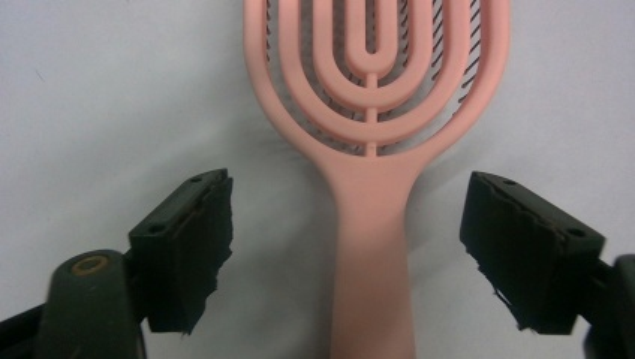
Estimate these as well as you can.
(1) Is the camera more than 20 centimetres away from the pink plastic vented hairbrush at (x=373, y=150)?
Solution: No
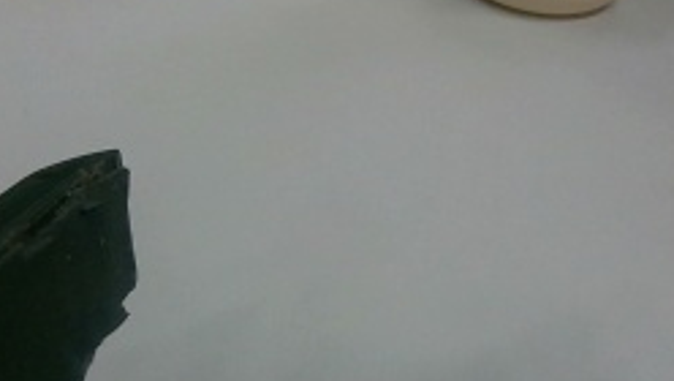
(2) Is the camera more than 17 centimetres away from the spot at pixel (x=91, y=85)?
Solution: Yes
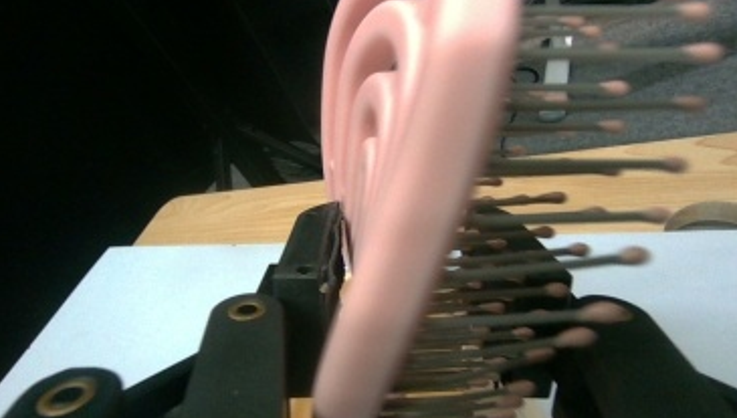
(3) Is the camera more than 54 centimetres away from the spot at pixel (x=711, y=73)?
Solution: Yes
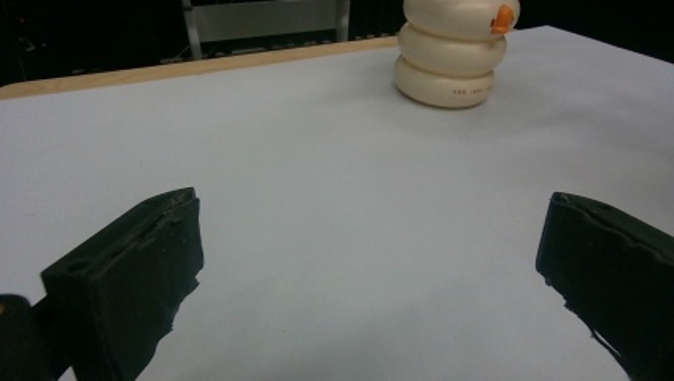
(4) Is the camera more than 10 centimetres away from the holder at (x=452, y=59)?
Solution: Yes
